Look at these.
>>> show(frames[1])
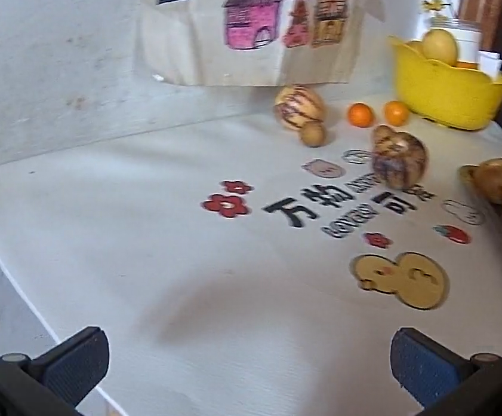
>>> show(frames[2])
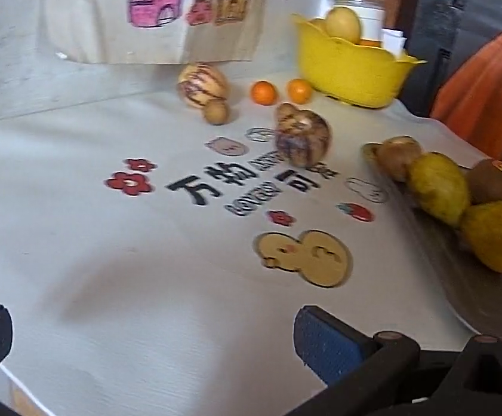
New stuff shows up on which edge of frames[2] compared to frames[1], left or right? right
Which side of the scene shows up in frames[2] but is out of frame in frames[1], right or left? right
